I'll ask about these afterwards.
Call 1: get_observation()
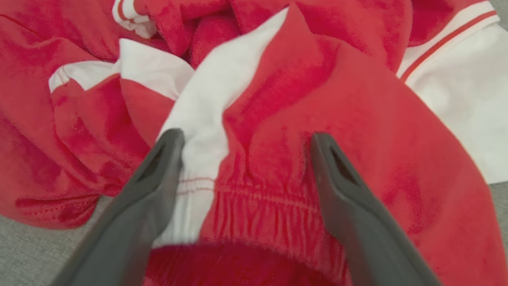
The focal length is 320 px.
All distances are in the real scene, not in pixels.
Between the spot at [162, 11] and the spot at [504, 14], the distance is 9.3 inches.
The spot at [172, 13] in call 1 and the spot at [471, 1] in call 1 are 7.3 inches apart.
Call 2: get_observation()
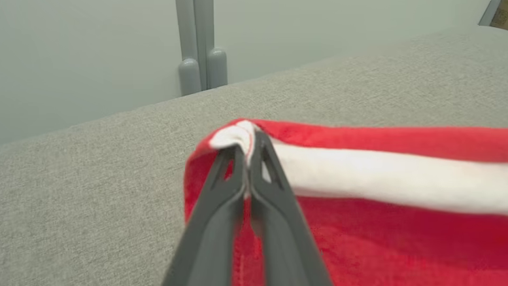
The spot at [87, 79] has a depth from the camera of 18.0 inches.
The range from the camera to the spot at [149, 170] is 7.8 inches.
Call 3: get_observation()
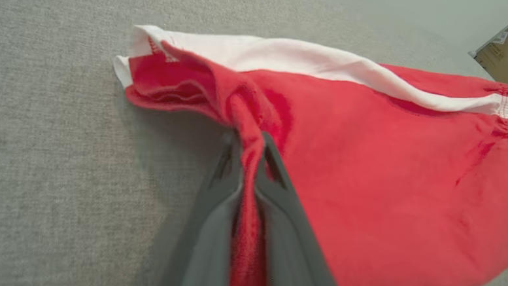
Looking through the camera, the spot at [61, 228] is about 3.9 inches away.
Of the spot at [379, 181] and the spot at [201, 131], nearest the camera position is the spot at [201, 131].
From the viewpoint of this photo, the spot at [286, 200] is 3.2 inches away.
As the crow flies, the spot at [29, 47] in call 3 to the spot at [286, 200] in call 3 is 4.8 inches.
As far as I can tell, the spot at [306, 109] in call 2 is 10.0 inches from the camera.
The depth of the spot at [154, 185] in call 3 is 4.9 inches.
